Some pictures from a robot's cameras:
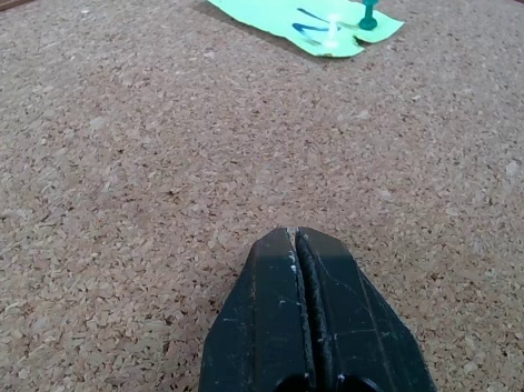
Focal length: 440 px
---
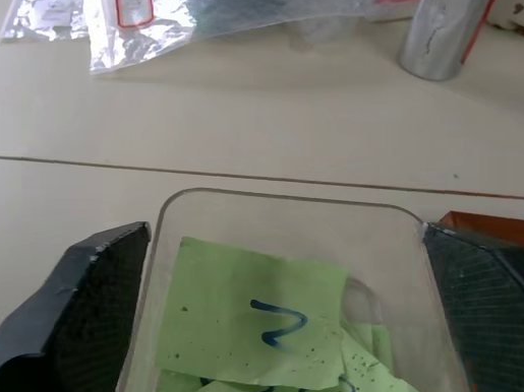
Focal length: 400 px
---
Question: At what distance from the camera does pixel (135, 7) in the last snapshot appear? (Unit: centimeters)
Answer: Approximately 33 cm

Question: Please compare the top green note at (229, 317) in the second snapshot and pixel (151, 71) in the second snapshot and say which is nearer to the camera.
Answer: The top green note at (229, 317) in the second snapshot

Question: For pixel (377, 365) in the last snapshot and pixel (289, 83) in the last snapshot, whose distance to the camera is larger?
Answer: Pixel (289, 83) in the last snapshot

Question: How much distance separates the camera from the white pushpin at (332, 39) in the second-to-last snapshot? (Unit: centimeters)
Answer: Approximately 18 cm

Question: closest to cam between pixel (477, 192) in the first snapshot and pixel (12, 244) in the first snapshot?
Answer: Pixel (12, 244) in the first snapshot

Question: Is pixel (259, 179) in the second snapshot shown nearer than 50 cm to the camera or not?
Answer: Yes

